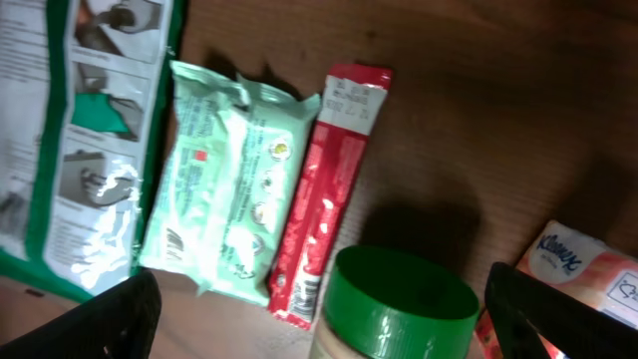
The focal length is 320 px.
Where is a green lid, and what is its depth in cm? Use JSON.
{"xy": [402, 307], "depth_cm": 12.0}
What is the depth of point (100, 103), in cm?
19.2
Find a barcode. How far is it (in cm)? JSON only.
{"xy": [306, 287], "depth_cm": 18.5}
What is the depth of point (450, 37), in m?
0.162
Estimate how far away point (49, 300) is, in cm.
24.7
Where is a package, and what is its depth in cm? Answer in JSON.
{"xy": [357, 83], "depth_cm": 16.7}
